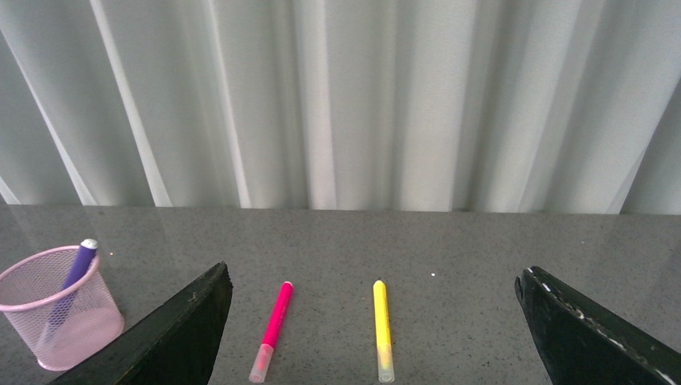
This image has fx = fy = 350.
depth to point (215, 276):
0.090 m
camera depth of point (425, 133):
0.563 m
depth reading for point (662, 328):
0.405 m
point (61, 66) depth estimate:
0.552 m
